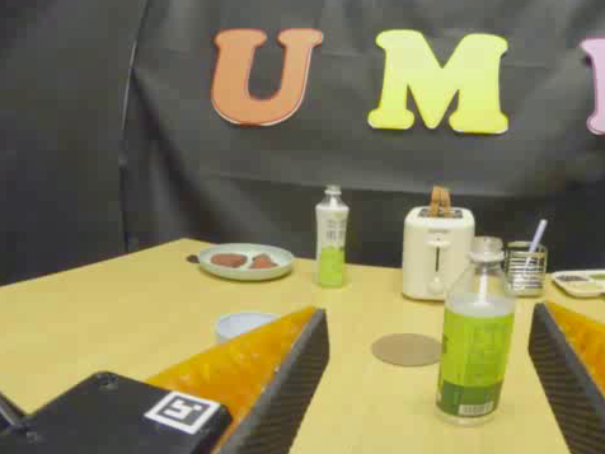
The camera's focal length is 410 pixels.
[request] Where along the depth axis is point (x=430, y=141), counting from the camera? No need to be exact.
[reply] Looks like 93 centimeters.
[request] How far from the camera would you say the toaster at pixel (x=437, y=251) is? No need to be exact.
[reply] Its depth is about 68 centimeters.
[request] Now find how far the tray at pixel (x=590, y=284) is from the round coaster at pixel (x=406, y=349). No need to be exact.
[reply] About 43 centimeters, straight-line.
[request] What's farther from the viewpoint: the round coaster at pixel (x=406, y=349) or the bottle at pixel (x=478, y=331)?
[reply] It would be the round coaster.
